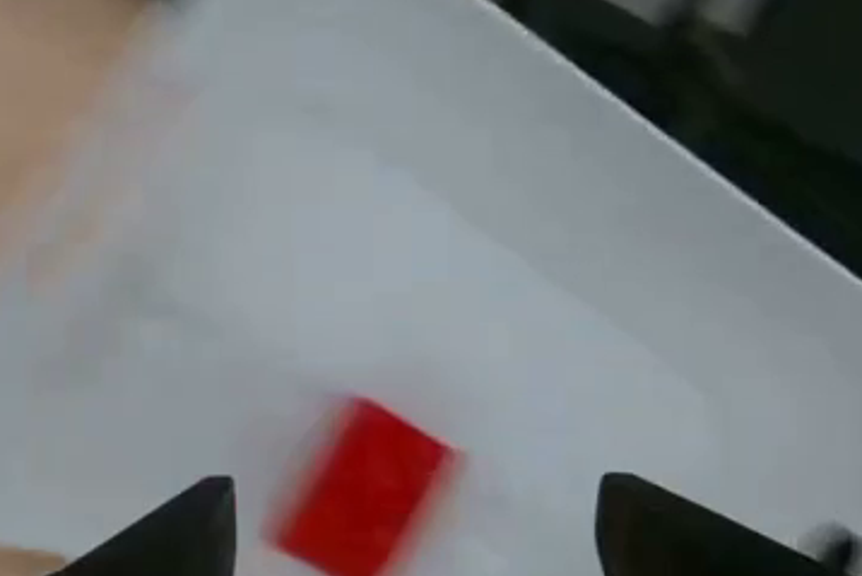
the white rectangular plastic bin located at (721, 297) left/right from fingers (centimeters; use signs: + is right): 11.0
